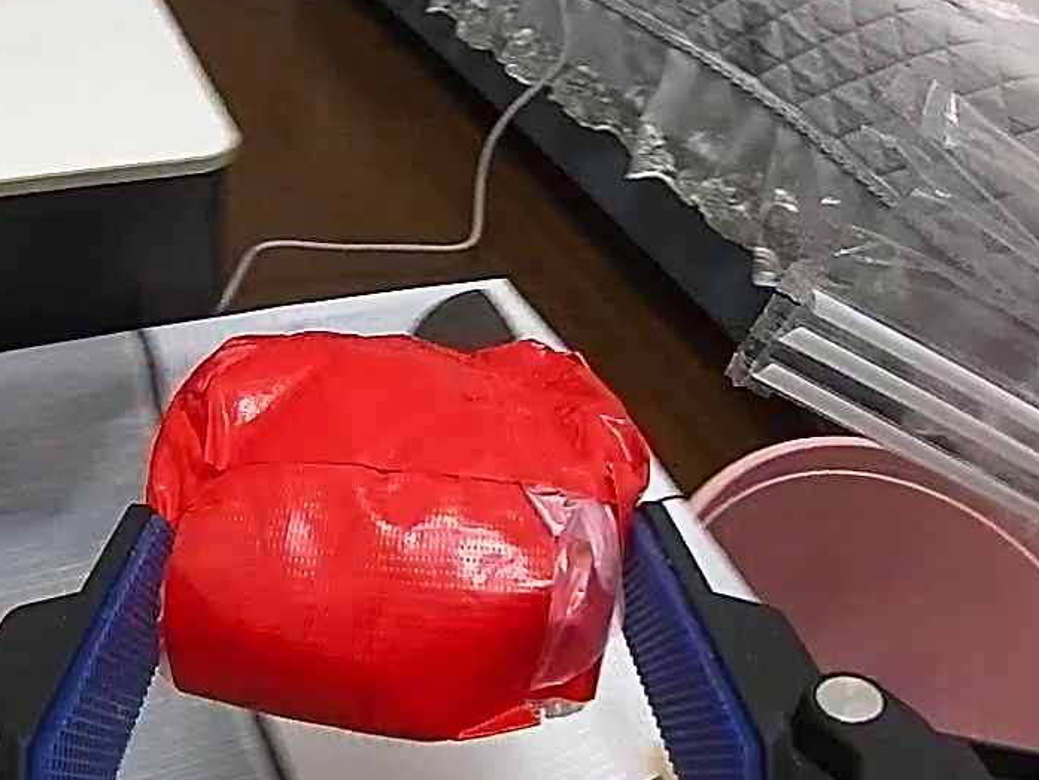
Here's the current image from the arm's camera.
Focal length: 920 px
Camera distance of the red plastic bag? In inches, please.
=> About 4.4 in.
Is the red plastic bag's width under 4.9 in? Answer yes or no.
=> Yes.
